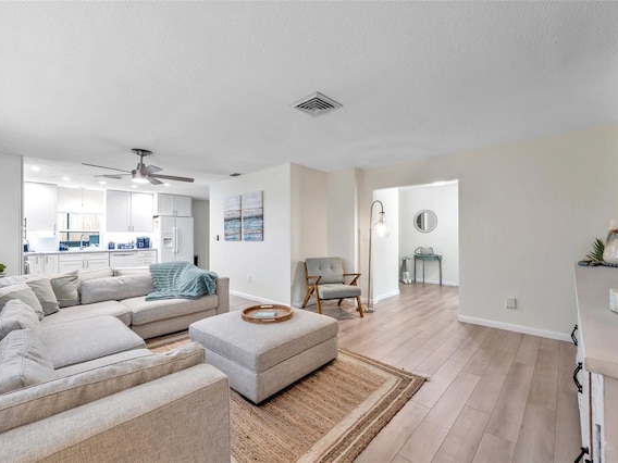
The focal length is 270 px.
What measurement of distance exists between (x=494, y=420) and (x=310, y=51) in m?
2.61

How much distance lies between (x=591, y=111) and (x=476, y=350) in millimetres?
2463

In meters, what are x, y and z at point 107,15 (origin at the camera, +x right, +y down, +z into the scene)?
(-1.03, -1.10, 1.40)

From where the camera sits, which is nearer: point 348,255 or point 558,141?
point 558,141

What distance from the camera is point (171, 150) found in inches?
143

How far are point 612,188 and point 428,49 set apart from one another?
8.82ft

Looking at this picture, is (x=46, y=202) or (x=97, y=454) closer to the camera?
(x=97, y=454)

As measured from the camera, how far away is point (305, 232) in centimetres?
461

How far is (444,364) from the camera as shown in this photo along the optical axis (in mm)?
2514

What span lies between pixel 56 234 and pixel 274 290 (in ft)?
16.6

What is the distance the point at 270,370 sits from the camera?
196cm

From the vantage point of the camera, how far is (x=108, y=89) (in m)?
2.10

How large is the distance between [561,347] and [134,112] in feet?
15.8

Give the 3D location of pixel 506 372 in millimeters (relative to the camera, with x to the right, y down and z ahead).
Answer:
(1698, 1212, 2369)

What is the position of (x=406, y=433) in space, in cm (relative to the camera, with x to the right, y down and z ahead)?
(59, 123, 167)

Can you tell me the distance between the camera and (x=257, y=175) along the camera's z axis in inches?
193

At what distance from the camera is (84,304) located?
3.04m

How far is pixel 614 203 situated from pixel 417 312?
2.50 metres

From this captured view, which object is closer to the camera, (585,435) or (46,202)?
(585,435)

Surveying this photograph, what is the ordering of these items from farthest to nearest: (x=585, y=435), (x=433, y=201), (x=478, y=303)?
1. (x=433, y=201)
2. (x=478, y=303)
3. (x=585, y=435)

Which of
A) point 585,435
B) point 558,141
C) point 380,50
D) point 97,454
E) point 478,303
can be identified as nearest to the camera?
point 97,454

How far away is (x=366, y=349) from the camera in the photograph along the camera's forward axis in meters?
2.83

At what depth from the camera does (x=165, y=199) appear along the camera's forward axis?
711 cm
